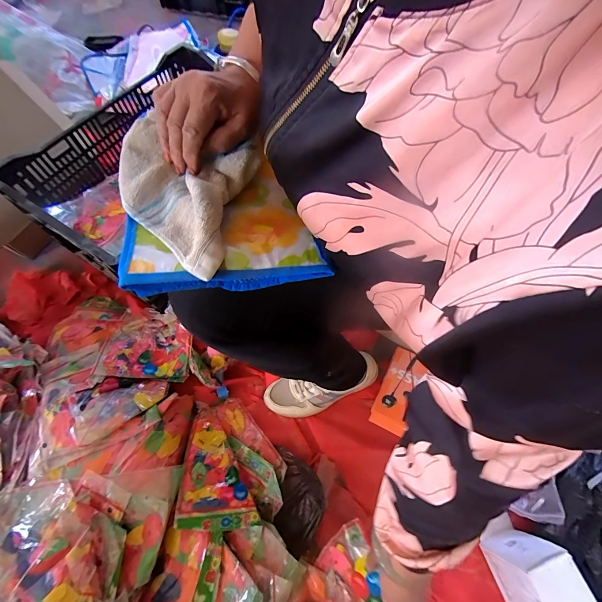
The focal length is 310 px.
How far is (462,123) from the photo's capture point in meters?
0.136

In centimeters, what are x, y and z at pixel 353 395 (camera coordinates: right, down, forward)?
(11.2, 20.1, 66.7)

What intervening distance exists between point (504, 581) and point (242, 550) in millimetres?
435

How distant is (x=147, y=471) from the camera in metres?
0.550

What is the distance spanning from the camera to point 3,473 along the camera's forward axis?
556 millimetres

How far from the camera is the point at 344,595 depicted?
0.478 m

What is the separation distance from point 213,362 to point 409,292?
525 millimetres

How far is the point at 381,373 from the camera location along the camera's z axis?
2.243ft

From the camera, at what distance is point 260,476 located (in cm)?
59.0

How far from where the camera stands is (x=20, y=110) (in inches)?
37.91

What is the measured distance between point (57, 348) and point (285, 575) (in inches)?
24.98

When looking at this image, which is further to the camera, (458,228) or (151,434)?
(151,434)

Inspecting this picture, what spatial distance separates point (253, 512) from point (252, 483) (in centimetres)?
5.3

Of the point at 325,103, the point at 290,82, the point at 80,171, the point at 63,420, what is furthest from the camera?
the point at 80,171

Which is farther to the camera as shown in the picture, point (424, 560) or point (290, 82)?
point (424, 560)

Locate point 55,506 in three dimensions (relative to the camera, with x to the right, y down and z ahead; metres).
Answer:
(-0.415, 0.349, 0.529)

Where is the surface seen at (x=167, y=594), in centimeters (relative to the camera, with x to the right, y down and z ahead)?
(-21.5, 47.5, 50.5)

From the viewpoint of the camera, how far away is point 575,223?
0.380 feet

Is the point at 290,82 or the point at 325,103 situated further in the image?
the point at 290,82

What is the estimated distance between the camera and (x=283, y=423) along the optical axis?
644mm

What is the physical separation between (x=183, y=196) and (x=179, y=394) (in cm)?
45.5

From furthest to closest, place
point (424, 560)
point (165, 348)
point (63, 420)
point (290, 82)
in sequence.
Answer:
1. point (165, 348)
2. point (63, 420)
3. point (424, 560)
4. point (290, 82)

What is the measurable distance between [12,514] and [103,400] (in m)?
0.215
